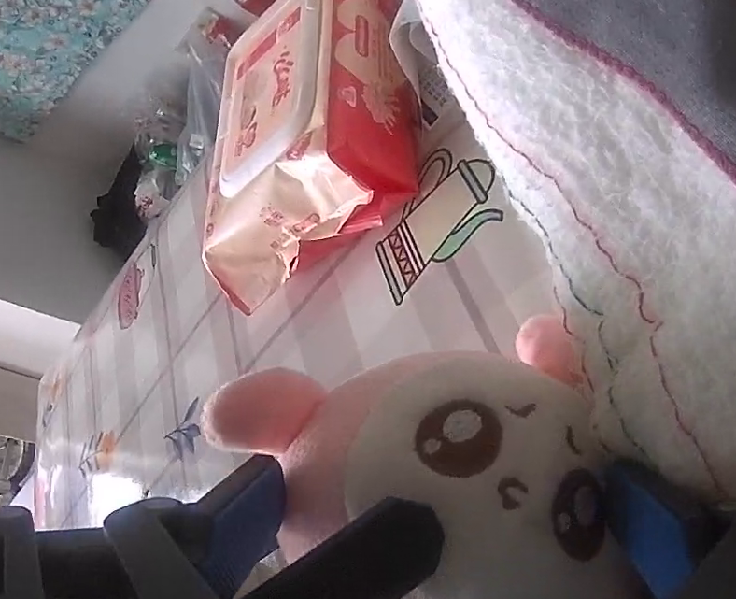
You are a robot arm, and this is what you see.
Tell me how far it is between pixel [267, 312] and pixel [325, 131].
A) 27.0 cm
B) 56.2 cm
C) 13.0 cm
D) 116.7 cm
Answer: C
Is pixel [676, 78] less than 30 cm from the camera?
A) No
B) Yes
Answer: B
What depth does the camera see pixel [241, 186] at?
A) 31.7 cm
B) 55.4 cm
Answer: A
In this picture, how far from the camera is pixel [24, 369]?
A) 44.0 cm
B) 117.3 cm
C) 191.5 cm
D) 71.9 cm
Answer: C
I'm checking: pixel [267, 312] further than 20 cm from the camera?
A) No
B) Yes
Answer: B
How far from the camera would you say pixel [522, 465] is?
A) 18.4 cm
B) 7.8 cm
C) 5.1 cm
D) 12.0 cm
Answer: D
